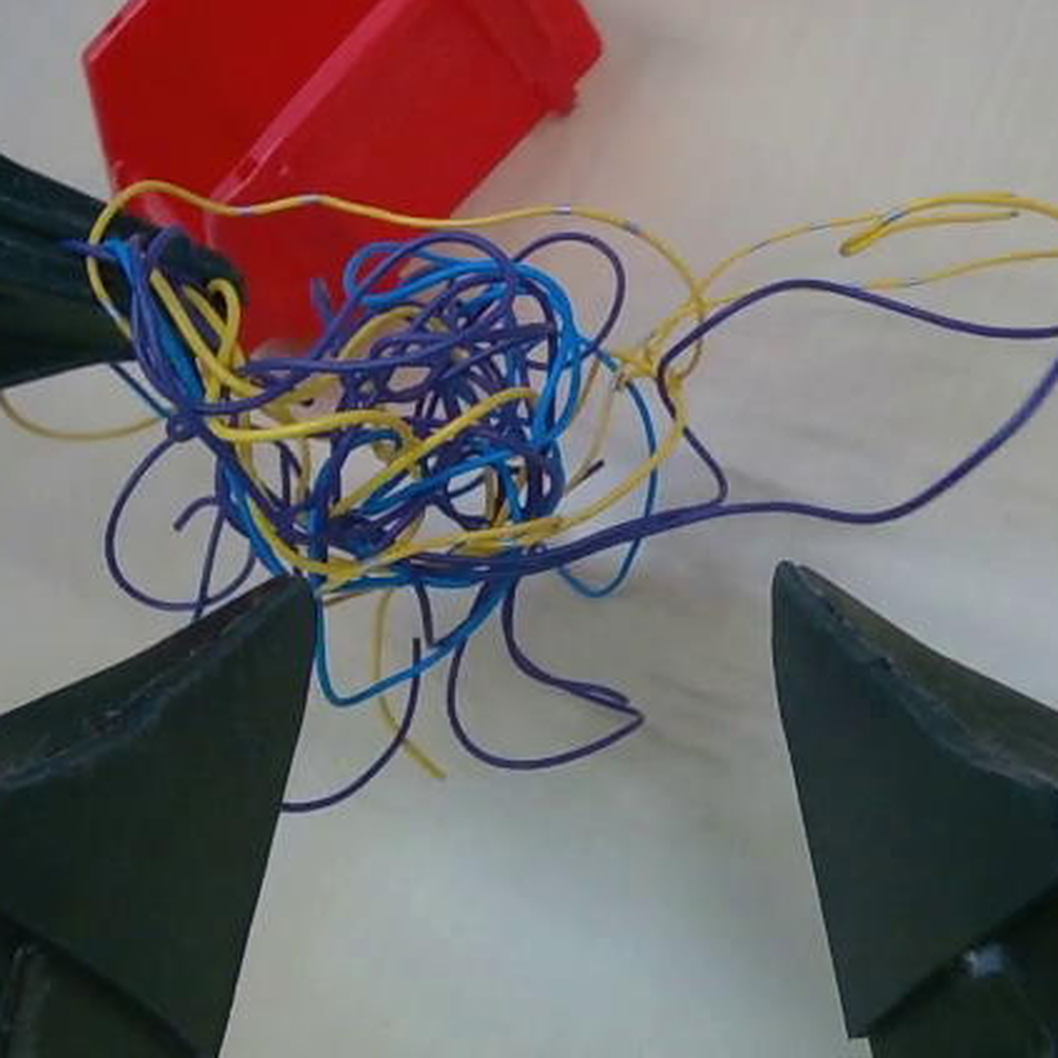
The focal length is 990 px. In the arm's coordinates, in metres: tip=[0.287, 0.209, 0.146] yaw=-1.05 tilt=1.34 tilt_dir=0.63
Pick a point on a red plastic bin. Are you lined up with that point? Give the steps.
Red plastic bin: pixel (411, 81)
Where the gripper would land if it went straight down: (760, 727)
Gap right in the picture: about -0.073 m
Gap up in the picture: about 0.190 m
Picture right, in the arm's axes = (cos(yaw), sin(yaw)) = (cos(-1.05), sin(-1.05)) = (0.498, -0.867)
Picture up, in the arm's axes = (-sin(yaw), cos(yaw)) = (0.867, 0.498)
Move = gap right * picture right + gap up * picture up = -0.073 * (0.498, -0.867) + 0.190 * (0.867, 0.498) = (0.128, 0.158) m
Goal = tip + move = (0.287, 0.209) + (0.128, 0.158) = (0.415, 0.367) m
Distance to move = sqrt(0.128^2 + 0.158^2) = 0.203 m
Lined up (within 0.02 m)? 0.203 >= 0.02, so no
